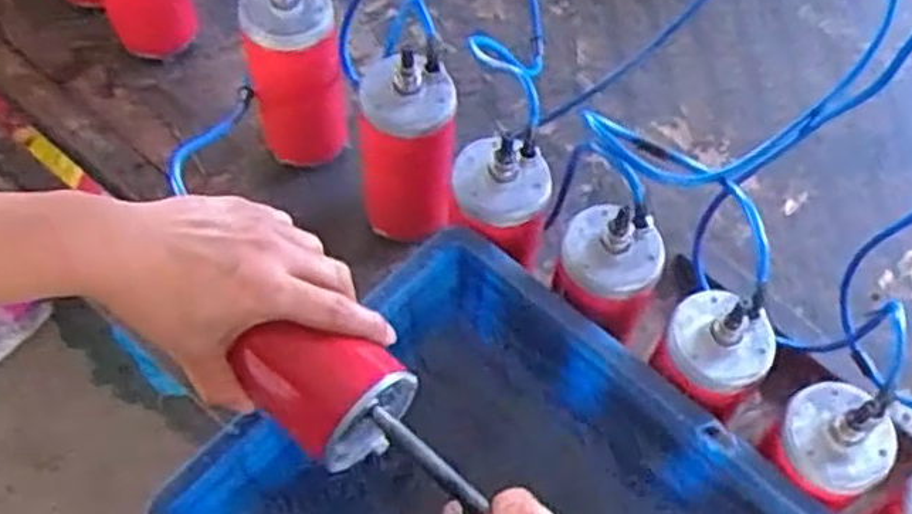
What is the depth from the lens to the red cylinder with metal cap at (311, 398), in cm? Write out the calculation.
Edge pixels: (250, 328), (383, 451)
Physical span parallel to the image plane ≈ 11.2 cm
Span in the image = sqrt((383 - 250)^2 + (451 - 328)^2) = 181 px
Focal length ≈ 920 px
Depth = focal length * physical span / span in the image = 920 * 11.2 / 181 = 56.9 cm
